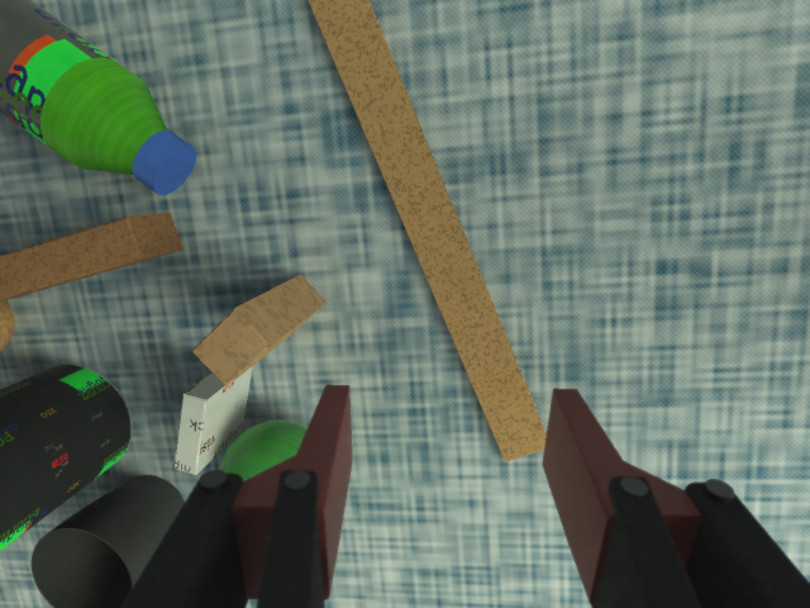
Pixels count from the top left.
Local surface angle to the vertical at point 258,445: 27°
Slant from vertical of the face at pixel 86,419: 0°
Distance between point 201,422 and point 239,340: 72 mm
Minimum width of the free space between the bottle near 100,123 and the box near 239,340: 75 mm
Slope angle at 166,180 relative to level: 90°
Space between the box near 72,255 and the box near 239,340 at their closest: 59 mm
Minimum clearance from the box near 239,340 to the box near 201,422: 33 mm
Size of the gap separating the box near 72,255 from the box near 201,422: 70 mm
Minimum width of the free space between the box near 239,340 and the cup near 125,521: 131 mm
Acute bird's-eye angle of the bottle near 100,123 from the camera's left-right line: 35°
